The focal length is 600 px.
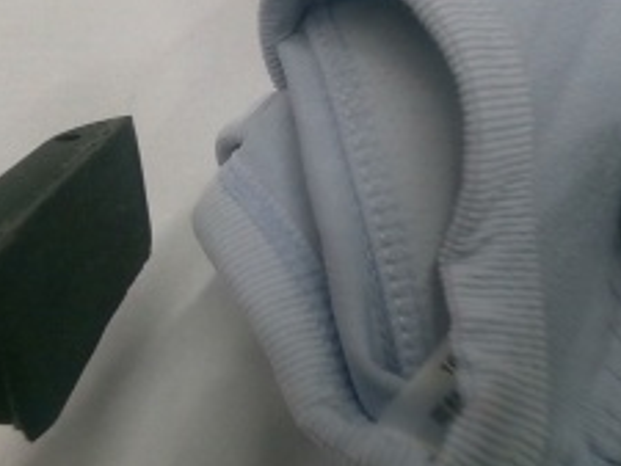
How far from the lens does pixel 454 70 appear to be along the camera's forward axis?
0.247 feet

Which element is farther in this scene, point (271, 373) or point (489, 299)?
point (271, 373)

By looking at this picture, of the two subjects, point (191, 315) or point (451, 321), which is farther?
point (191, 315)

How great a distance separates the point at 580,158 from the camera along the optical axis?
8.3 centimetres

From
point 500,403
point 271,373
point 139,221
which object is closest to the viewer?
point 500,403

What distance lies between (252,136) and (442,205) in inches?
1.32

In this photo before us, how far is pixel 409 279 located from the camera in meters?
0.079

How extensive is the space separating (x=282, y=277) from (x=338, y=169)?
0.017 m

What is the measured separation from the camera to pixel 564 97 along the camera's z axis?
8.3 cm

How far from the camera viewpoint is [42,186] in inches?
3.03

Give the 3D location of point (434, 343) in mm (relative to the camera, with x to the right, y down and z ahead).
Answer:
(16, 14, 76)

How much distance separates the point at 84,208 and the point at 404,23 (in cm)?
5.2

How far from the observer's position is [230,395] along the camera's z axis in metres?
0.123

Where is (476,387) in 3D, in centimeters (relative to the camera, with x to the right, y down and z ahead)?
(2.0, 1.8, 7.1)

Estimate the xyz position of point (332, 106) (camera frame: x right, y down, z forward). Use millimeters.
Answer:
(3, -19, 88)

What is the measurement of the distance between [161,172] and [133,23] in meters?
0.039

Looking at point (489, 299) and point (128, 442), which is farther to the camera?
point (128, 442)

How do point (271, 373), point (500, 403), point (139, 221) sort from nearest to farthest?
point (500, 403) → point (139, 221) → point (271, 373)

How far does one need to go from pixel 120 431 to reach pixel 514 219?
84mm

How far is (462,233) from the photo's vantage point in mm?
75

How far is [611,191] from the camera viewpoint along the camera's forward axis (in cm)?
7.9

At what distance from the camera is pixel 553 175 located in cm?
7.8
